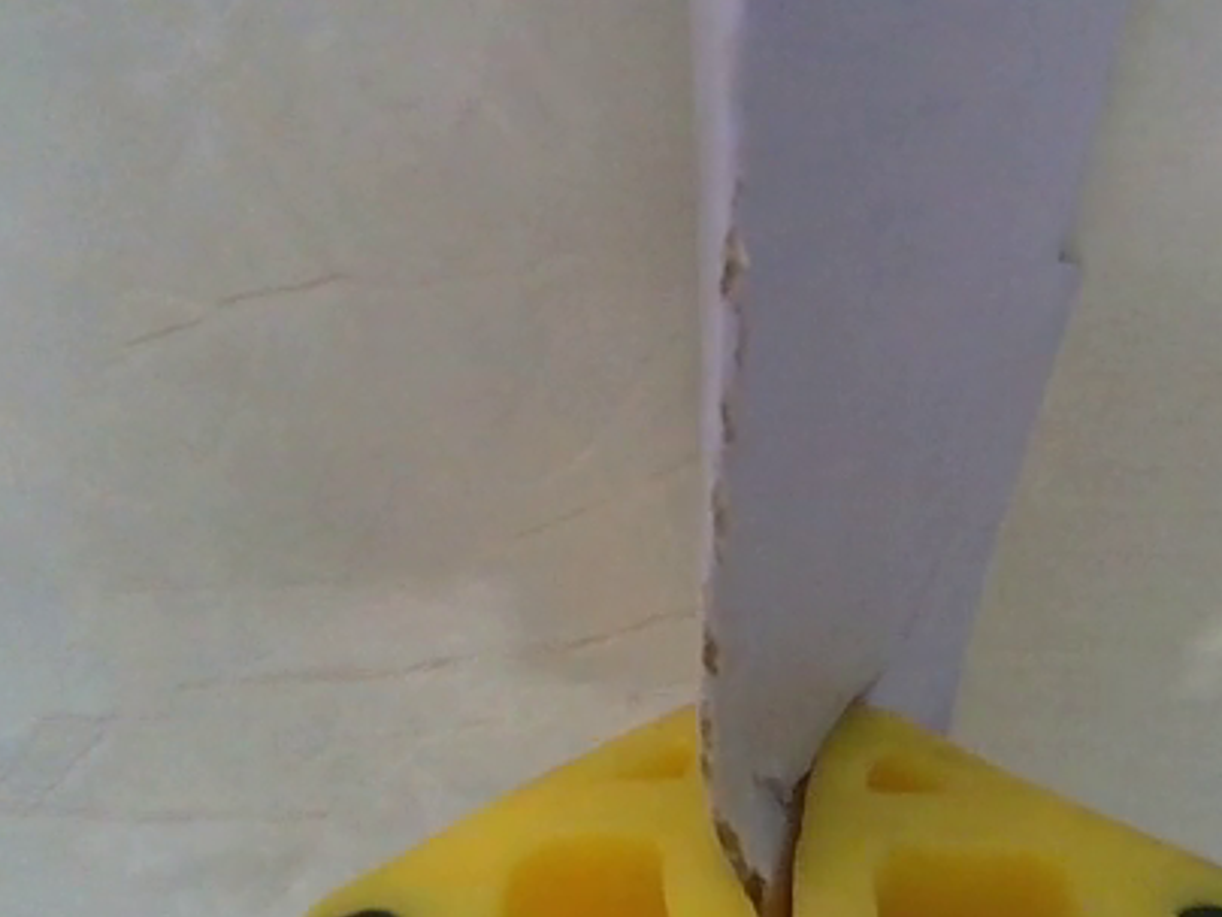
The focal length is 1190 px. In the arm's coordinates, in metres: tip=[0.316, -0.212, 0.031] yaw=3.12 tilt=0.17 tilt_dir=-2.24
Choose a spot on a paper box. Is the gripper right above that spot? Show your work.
Paper box: pixel (914, 149)
Where the gripper would land: (769, 690)
Gap right in the picture ≈ 0.011 m
Gap up in the picture ≈ 0.048 m
Picture right, in the arm's axes = (cos(yaw), sin(yaw)) = (cos(3.12), sin(3.12)) = (-1.000, 0.022)
Picture up, in the arm's axes = (-sin(yaw), cos(yaw)) = (-0.022, -1.000)
Move = gap right × picture right + gap up × picture up = 0.011 × (-1.000, 0.022) + 0.048 × (-0.022, -1.000) = (-0.012, -0.048) m
Goal = tip + move = (0.316, -0.212) + (-0.012, -0.048) = (0.304, -0.260) m
Distance to move = √((-0.012)² + (-0.048)²) = 0.049 m
Lined up (within 0.02 m)? 0.049 ≥ 0.02, so no
